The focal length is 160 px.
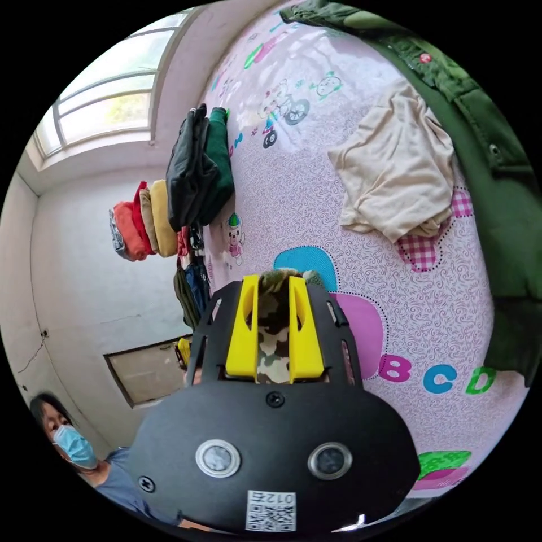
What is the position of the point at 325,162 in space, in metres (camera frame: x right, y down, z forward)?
(0.079, -0.171, 0.196)

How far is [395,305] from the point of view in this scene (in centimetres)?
15.7

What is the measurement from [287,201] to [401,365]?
323mm

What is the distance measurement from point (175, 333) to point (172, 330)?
7.5 centimetres

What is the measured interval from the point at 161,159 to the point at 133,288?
1979 millimetres

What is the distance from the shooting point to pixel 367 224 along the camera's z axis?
16.6cm

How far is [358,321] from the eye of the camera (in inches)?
7.88

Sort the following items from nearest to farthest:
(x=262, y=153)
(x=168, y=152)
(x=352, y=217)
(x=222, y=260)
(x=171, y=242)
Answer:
(x=352, y=217)
(x=262, y=153)
(x=222, y=260)
(x=171, y=242)
(x=168, y=152)

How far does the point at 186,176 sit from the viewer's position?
0.299 m

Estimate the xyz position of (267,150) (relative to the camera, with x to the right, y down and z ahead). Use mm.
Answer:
(-12, -279, 290)

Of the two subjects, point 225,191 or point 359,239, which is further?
point 225,191

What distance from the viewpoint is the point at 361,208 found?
0.520 feet

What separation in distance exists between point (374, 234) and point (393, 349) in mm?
152

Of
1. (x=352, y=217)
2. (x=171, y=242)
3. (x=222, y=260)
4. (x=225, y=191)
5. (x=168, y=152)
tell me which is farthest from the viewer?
(x=168, y=152)

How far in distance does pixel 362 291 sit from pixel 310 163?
0.702 feet

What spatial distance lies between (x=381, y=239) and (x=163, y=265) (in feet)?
8.223

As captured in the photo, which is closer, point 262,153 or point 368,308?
point 368,308

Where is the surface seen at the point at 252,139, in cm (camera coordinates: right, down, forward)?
(-5.5, -35.9, 32.7)

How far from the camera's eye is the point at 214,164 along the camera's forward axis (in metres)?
0.379

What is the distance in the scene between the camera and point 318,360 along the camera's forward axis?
0.063 meters

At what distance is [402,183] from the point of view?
0.366 ft

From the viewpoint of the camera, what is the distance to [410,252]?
5.33 inches

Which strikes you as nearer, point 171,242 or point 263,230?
point 263,230
